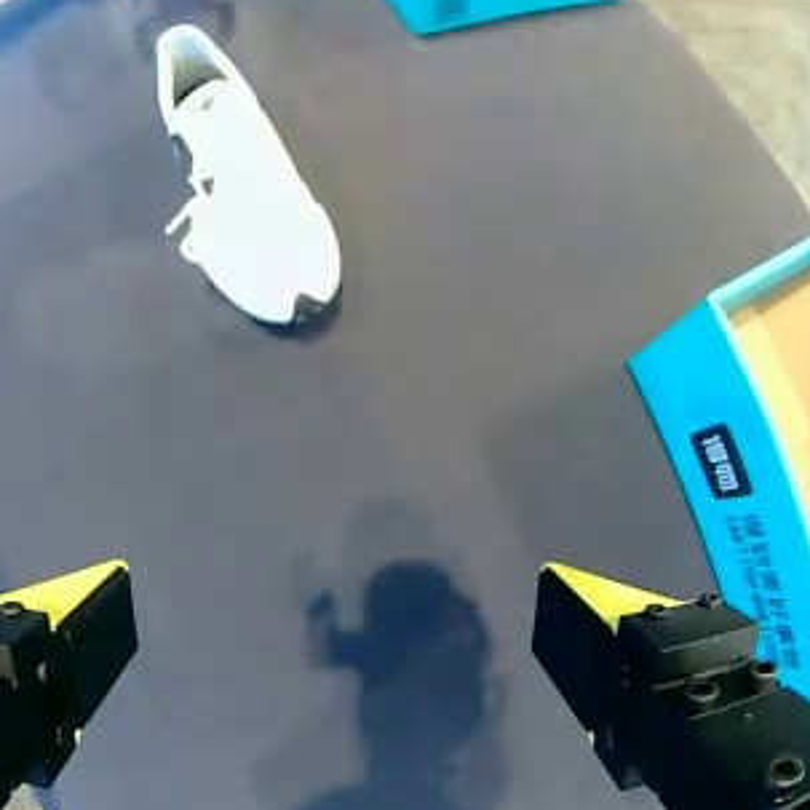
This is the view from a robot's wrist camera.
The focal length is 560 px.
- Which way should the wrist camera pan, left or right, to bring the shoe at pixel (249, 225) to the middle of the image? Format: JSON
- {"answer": "left"}
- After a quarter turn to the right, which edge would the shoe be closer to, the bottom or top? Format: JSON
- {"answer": "top"}
